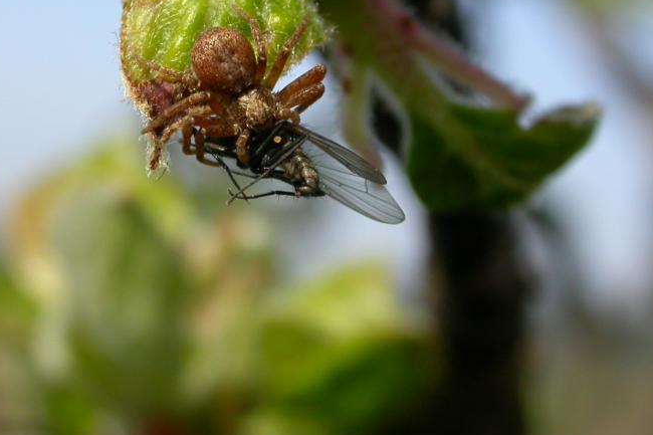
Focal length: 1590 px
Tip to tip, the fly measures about 1.1 centimeters.
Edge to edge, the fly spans 0.3 centimeters.
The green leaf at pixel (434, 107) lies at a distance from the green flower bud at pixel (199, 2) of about 1.4 centimeters.
